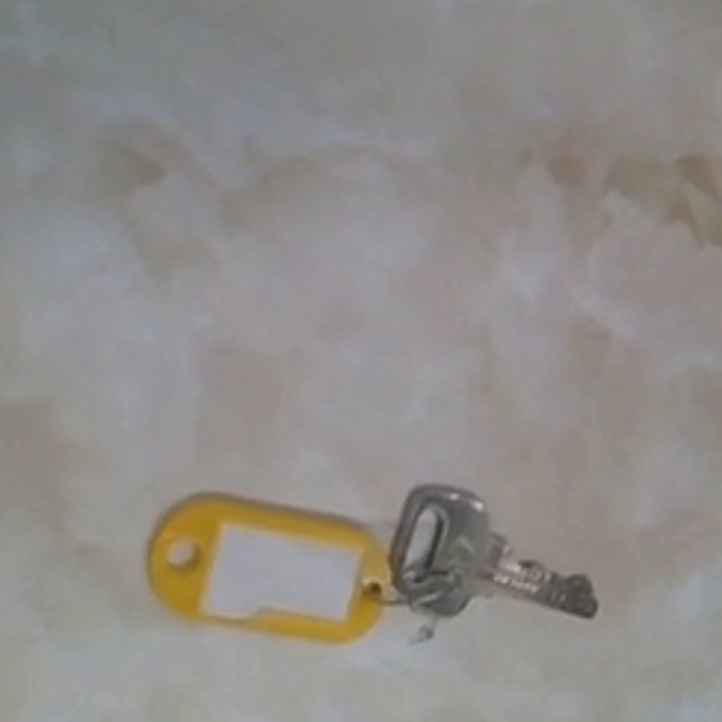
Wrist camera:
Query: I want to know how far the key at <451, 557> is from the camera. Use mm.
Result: 238
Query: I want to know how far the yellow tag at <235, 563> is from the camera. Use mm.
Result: 217
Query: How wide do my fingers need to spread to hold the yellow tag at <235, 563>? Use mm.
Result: 24
